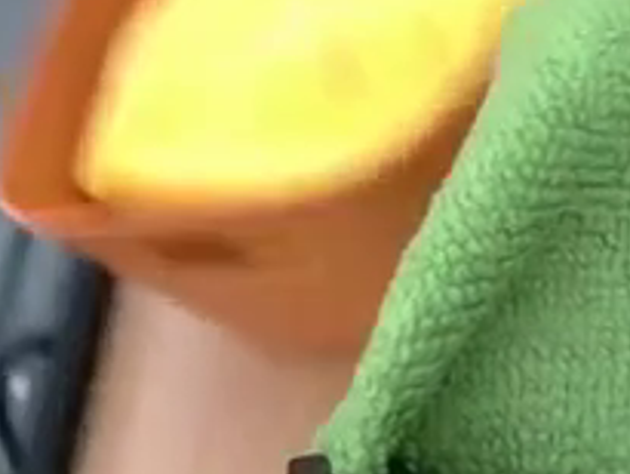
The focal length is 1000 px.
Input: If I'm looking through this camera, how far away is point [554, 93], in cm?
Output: roughly 11.2 cm
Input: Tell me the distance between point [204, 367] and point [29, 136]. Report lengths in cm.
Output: roughly 12.0 cm
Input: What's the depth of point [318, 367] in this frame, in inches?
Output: roughly 14.8 in
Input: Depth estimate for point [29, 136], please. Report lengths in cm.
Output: roughly 34.6 cm
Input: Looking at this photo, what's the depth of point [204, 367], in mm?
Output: roughly 407 mm
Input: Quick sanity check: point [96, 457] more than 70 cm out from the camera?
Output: nope
